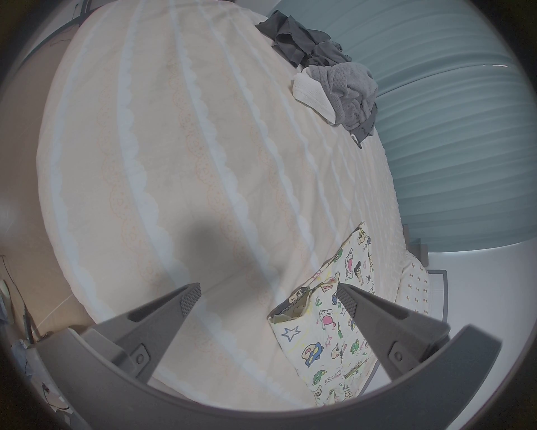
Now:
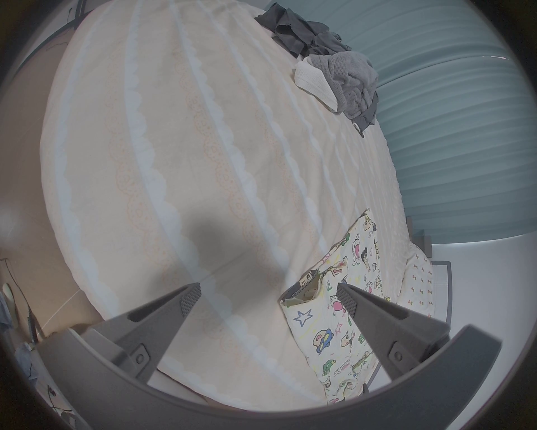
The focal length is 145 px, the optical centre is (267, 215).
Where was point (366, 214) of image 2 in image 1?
[360, 228]
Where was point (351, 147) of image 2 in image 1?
[348, 160]
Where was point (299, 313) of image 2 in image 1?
[287, 330]
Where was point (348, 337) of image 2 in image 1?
[339, 349]
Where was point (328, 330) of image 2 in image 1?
[317, 344]
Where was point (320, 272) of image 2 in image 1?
[310, 289]
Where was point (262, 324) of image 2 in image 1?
[251, 339]
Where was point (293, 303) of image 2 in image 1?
[281, 320]
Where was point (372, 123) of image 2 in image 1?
[371, 133]
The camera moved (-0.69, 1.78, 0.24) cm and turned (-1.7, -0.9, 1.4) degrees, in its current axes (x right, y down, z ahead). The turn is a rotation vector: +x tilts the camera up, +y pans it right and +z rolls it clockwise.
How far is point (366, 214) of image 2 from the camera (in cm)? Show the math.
Same point in image 1: (360, 228)
Lens distortion: too large to triangulate
Estimated depth ≈ 30.5 cm
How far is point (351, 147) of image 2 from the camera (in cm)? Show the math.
Same point in image 1: (348, 160)
Lens distortion: too large to triangulate
Estimated depth ≈ 32.7 cm
